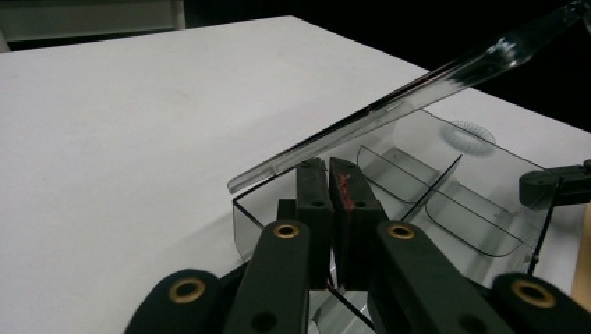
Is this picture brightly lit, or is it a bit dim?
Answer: It's a bit dim, with muted colours and a very dark background.
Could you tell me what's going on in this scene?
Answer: A dark gripper with brass-coloured rings at its joints is reaching towards a clear plastic box with compartments. The box sits on a white surface with its transparent lid tilted open, and part of another dark gripper or arm shows at the right.
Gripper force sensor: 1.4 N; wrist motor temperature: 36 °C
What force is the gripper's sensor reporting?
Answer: 1.4 N
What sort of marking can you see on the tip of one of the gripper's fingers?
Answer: A reddish, streaky mark
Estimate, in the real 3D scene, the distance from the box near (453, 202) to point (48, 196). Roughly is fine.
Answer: 280mm
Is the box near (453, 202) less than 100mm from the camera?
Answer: No
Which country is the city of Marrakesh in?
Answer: Morocco
